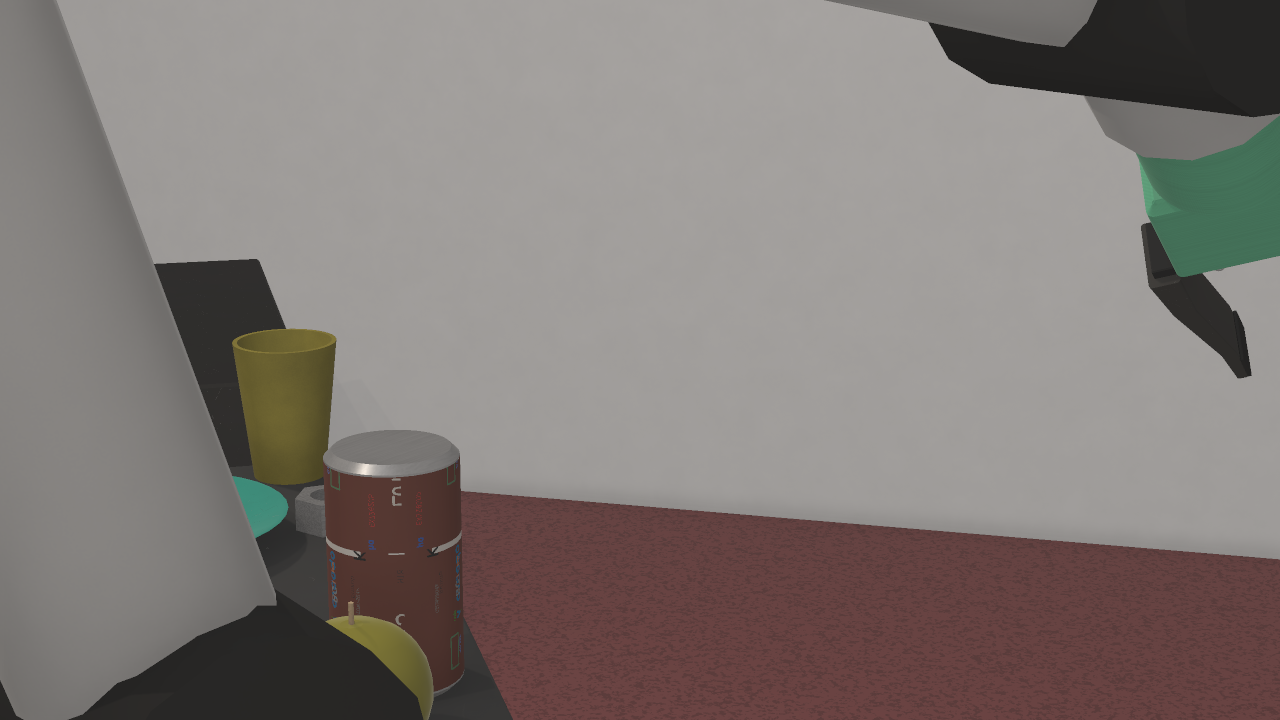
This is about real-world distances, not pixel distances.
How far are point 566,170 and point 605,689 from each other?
1103 mm

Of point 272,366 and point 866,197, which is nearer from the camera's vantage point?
point 272,366

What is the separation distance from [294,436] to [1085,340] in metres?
2.450

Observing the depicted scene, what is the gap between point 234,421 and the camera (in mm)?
2427

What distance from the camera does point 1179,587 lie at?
3.377 meters

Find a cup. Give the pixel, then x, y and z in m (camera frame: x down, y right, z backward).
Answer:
[286, 401], at (0.027, -0.228, -1.265)

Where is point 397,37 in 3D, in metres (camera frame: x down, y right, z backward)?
(-0.603, -0.453, -3.675)

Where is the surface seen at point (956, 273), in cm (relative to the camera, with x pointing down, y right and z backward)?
(-15.5, 56.8, -352.8)

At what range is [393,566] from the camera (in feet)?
3.066

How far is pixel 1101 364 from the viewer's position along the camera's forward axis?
3505 mm

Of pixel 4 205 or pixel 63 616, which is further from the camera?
pixel 63 616

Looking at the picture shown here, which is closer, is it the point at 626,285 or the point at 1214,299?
the point at 1214,299

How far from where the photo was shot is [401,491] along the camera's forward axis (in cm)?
92.6

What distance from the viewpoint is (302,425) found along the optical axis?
1275 mm

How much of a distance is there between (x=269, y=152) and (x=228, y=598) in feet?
11.058

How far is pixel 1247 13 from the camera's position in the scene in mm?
570

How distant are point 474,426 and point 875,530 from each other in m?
0.803

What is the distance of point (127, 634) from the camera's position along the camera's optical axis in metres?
0.494
